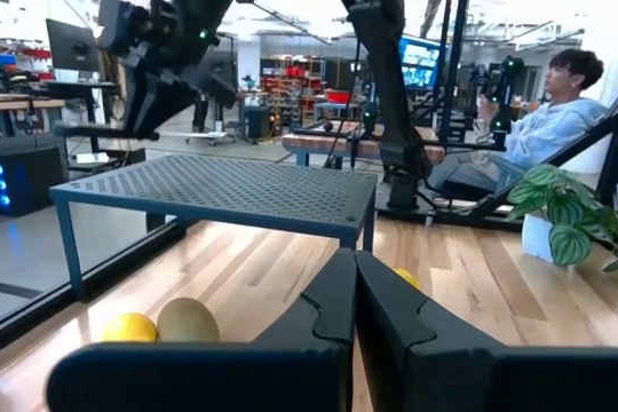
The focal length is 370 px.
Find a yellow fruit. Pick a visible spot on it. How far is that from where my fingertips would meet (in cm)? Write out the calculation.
Where the fingertips would meet: pixel (354, 272), depth ~ 11.0 cm
Yellow fruit: pixel (129, 329), depth ~ 36.3 cm
Ahead = object depth - fingertip depth = 36.3 - 11.0 = 25.3 cm
Right of the fingertips ~ -19.8 cm
Down from the fingertips ~ 10.0 cm
Straight-line distance = sqrt(ahead**2 + right**2 + down**2) = sqrt(25.3**2 + (-19.8)**2 + 10.0**2) = 33.6 cm
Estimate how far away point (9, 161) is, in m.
2.806
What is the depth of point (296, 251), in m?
0.657
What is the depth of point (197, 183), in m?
0.467
